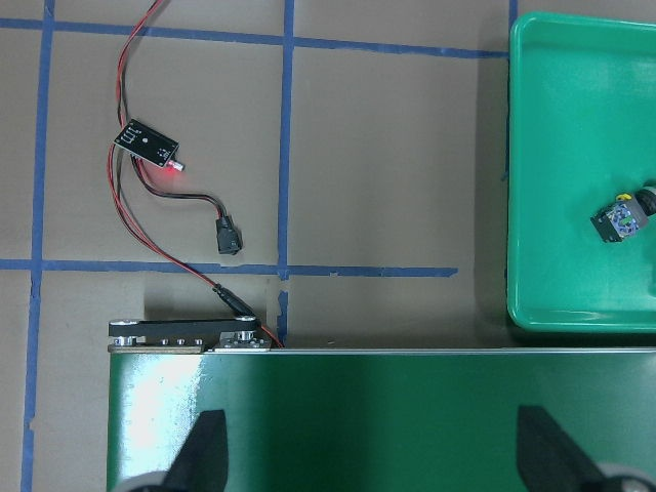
As far as I can tell, the spot at pixel (222, 308) is 18.9 inches from the camera.
As far as I can tell, the spot at pixel (450, 268) is 19.9 inches from the camera.
As far as I can tell, the spot at pixel (200, 95) is 19.2 inches from the camera.
As far as I can tell, the spot at pixel (436, 346) is 19.8 inches from the camera.
As far as I can tell, the spot at pixel (273, 381) is 16.2 inches from the camera.
As far as I can tell, the spot at pixel (147, 214) is 18.8 inches from the camera.
The distance from the camera to the spot at pixel (548, 270) is 20.3 inches.
